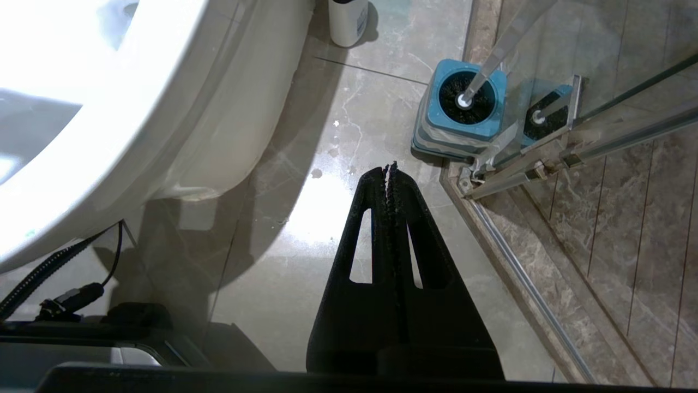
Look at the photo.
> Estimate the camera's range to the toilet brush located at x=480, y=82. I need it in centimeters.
42.5 centimeters or so.
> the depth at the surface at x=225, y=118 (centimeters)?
Its depth is about 47.0 centimeters.
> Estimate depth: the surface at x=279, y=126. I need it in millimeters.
Around 643 millimeters.
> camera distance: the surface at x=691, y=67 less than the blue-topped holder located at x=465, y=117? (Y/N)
Y.
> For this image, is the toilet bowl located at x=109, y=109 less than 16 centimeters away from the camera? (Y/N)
N.
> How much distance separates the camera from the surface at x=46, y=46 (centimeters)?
40.9 centimeters, roughly.
